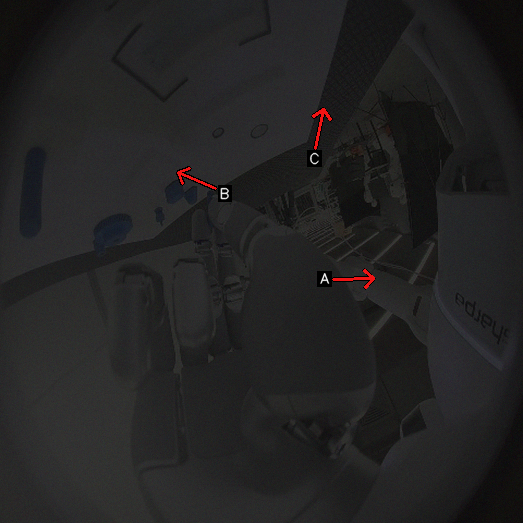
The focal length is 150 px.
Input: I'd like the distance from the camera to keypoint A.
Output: Approximately 14.3 inches.
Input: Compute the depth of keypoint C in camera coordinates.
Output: It's about 5.7 inches away.
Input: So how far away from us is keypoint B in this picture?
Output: Approximately 5.7 inches.
